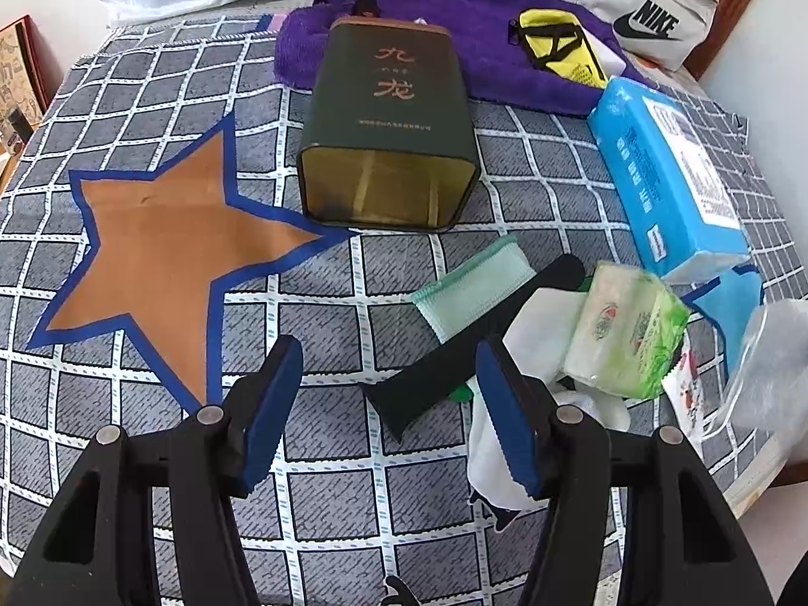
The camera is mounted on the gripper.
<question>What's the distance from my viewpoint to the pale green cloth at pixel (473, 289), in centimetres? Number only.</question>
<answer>18.1</answer>
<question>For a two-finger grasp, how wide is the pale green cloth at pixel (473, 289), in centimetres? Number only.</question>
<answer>2.7</answer>
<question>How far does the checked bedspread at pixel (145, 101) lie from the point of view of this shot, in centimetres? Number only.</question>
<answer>22.4</answer>
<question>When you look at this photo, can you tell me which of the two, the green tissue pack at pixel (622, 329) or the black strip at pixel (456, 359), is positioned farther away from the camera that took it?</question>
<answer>black strip</answer>
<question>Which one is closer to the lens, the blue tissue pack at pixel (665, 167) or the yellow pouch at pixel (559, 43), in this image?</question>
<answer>blue tissue pack</answer>
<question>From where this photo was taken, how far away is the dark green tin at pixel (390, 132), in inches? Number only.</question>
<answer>5.9</answer>
